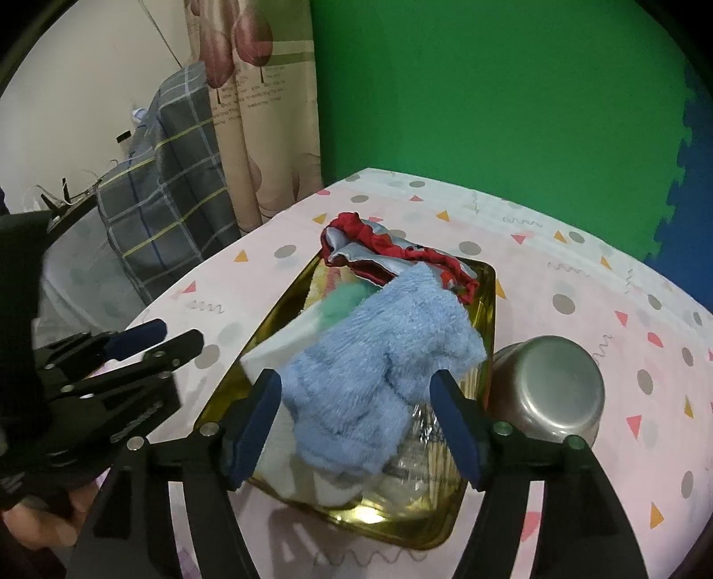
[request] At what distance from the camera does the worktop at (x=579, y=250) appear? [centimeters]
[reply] About 30.7 cm.
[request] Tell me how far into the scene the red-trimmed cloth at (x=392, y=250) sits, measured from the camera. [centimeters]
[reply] About 19.1 cm.
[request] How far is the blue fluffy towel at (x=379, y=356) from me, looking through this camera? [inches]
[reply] About 4.9 in.
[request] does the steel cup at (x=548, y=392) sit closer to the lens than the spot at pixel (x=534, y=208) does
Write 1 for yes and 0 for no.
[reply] 1
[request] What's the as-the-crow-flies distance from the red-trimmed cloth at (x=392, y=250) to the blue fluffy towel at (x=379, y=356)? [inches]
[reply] About 3.7 in.
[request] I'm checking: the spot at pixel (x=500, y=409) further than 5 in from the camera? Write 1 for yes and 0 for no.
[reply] 1
